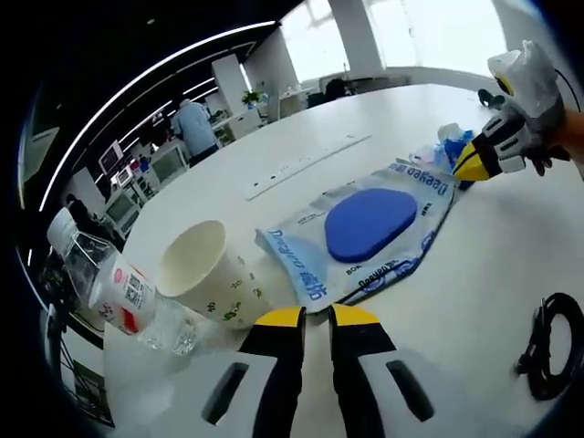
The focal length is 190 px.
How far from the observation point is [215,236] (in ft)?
0.435

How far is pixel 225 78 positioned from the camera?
3791 millimetres

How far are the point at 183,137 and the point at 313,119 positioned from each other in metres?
2.111

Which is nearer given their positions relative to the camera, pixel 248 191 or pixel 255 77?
pixel 248 191

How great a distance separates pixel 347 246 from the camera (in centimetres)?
17.2

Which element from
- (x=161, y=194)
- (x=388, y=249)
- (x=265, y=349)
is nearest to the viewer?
(x=265, y=349)

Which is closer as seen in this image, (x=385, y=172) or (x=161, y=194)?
(x=385, y=172)

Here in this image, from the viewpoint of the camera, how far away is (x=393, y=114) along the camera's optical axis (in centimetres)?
47.2

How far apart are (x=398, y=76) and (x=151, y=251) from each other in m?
2.641

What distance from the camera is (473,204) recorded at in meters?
0.170

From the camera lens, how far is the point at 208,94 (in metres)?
4.089

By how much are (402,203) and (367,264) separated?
8.3cm

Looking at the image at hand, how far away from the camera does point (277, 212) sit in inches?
10.24

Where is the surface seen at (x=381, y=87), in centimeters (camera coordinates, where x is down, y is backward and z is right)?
(-164.9, -176.5, 85.0)

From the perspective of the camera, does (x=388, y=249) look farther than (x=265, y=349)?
Yes

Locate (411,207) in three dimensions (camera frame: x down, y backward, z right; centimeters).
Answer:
(-1.8, -18.3, 10.5)

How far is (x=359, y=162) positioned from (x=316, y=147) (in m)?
0.138

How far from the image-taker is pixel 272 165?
0.390 meters

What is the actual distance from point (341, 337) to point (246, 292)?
8.7cm

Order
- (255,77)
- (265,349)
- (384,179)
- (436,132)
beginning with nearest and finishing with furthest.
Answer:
(265,349) < (384,179) < (436,132) < (255,77)

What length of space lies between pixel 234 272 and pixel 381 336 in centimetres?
9.6

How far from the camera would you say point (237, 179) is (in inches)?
15.65

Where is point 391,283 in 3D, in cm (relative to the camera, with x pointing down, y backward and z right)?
(4.8, -14.5, 6.7)
